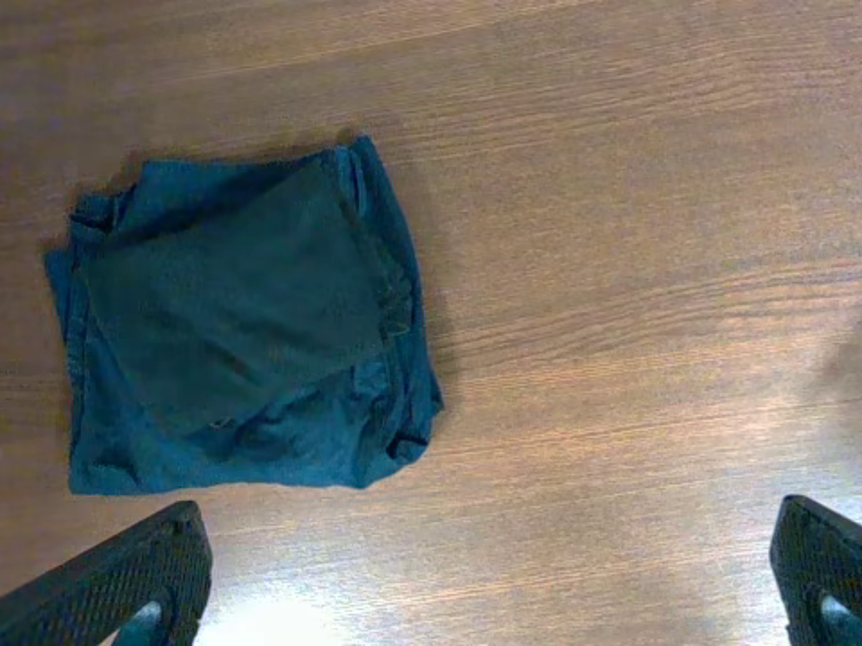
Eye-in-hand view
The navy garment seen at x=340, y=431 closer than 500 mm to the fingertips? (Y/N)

Y.

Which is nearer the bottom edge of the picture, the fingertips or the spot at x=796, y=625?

The spot at x=796, y=625.

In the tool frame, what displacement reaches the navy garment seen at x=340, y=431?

114 mm left, 185 mm down and 276 mm forward.

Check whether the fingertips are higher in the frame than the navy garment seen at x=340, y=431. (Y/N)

N.

